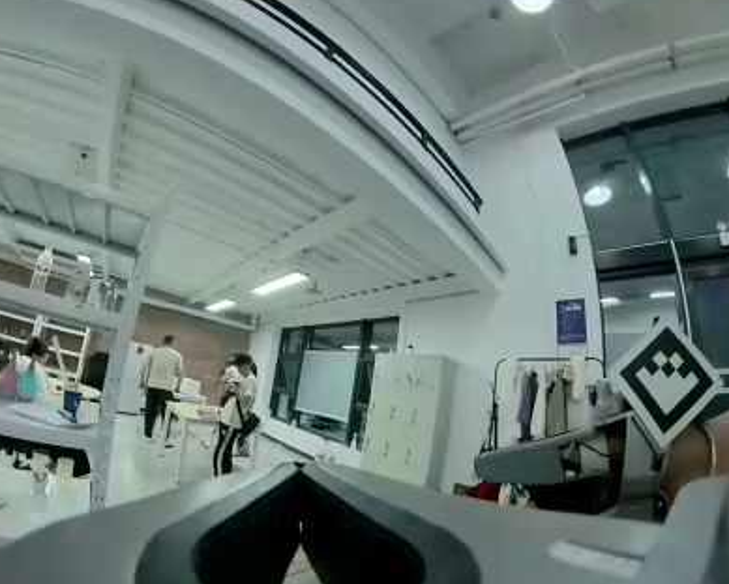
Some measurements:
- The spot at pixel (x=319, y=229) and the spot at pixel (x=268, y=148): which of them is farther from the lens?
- The spot at pixel (x=319, y=229).
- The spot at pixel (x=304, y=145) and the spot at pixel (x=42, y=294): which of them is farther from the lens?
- The spot at pixel (x=304, y=145).
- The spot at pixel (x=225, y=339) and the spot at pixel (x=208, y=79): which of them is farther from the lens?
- The spot at pixel (x=225, y=339).
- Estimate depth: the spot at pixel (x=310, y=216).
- About 2.71 meters.
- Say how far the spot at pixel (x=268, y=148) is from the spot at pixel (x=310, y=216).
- About 0.85 meters.
